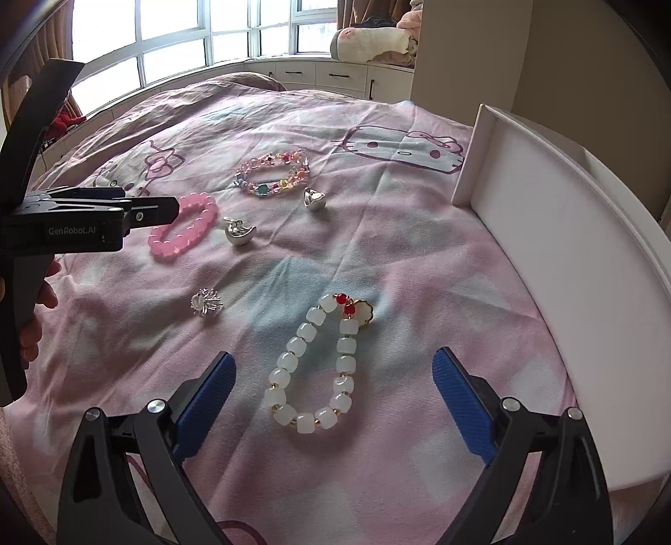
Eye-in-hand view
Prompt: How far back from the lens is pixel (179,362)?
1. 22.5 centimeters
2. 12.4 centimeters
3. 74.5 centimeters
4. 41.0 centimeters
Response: 2.

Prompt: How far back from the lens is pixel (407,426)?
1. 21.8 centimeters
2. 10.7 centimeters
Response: 2.

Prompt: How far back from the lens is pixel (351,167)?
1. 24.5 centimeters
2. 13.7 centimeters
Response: 1.

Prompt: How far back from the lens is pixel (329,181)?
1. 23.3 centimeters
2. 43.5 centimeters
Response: 1.

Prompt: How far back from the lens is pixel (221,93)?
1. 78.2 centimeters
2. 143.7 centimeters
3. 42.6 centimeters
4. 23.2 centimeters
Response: 3.

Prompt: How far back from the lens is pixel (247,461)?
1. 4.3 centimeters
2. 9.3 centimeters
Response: 2.

